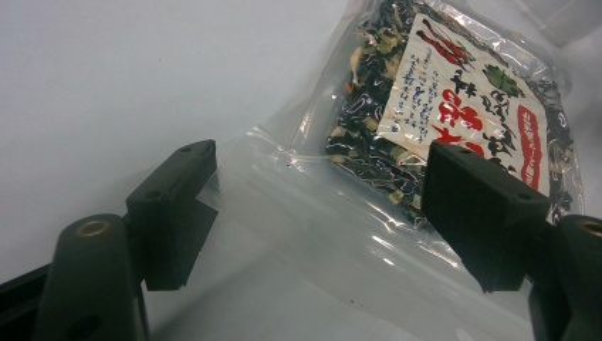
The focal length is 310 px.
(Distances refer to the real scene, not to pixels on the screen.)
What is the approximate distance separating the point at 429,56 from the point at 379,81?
47 mm

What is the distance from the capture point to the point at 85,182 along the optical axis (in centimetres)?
9.5

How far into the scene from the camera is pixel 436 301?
4.62 inches

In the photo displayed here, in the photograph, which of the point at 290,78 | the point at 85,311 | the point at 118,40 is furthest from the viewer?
the point at 290,78

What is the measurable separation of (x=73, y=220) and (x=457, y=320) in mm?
142

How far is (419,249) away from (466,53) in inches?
5.43

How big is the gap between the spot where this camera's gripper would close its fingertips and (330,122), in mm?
31

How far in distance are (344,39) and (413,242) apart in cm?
12.1

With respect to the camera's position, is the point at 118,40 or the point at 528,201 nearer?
the point at 528,201

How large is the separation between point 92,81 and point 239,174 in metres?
0.064

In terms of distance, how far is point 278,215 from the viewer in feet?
0.356

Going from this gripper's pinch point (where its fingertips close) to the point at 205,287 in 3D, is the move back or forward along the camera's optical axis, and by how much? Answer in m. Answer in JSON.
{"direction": "back", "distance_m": 0.018}

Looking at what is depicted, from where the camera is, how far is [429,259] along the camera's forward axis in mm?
113

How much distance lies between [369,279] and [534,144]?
0.133 meters

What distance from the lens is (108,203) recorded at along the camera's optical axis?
0.095 meters

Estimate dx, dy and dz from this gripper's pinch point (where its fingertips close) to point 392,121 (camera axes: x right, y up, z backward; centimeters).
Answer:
(2.9, 2.8, -2.0)

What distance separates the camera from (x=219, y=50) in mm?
140

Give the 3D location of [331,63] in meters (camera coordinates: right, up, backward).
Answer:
(0.017, 0.057, -0.164)

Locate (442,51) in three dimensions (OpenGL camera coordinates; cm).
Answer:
(8.2, 6.8, -17.5)

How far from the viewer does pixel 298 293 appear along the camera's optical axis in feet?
0.343

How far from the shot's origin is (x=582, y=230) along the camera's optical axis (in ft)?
0.203

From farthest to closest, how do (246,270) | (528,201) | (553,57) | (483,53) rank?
1. (553,57)
2. (483,53)
3. (246,270)
4. (528,201)

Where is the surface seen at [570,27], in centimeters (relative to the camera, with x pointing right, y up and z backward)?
(26.6, 14.0, -30.0)

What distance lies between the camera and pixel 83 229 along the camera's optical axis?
0.206 ft

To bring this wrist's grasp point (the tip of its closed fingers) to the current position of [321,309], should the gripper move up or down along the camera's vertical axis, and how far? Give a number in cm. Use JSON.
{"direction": "down", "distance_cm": 4.1}

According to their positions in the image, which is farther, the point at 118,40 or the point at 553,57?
the point at 553,57
